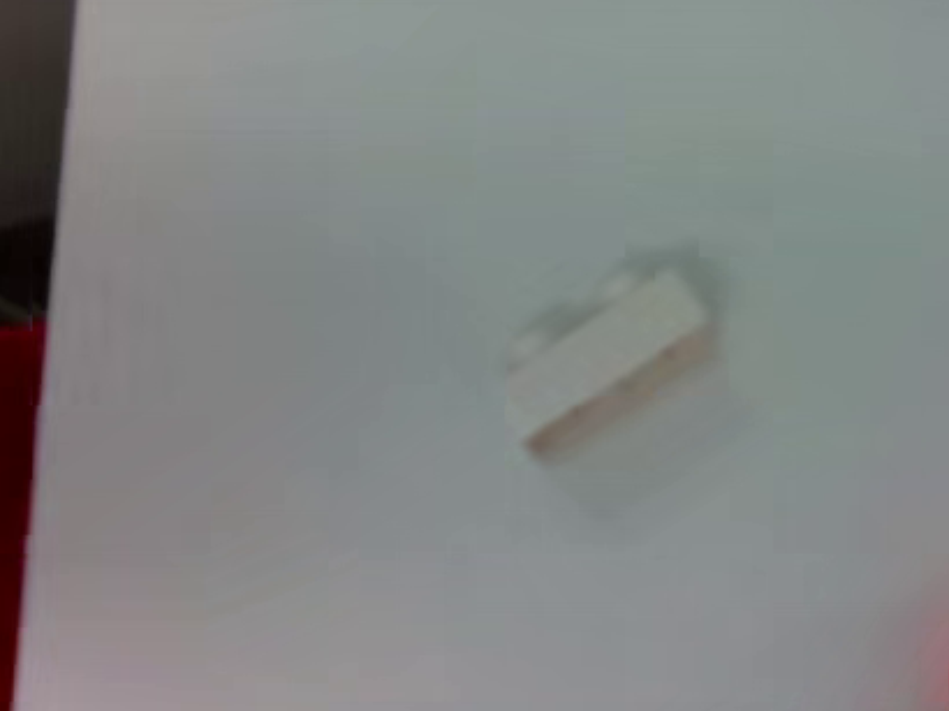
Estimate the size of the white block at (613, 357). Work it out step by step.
Actual size ≈ 3.3 cm
Opposite edges: (511, 425), (698, 301)
Size in pixels = √((698 - 511)² + (425 - 301)²) = 224 px
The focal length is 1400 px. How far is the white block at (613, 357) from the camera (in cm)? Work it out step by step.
Depth = focal length × actual size / size in pixels = 1400 × 3.3 / 224 = 20.6 cm
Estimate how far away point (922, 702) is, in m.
0.192
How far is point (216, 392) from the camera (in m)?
0.212
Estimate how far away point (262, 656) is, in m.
0.199
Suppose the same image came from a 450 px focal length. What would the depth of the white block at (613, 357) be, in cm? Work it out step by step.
Depth = focal length × actual size / size in pixels = 450 × 3.3 / 224 = 6.6 cm
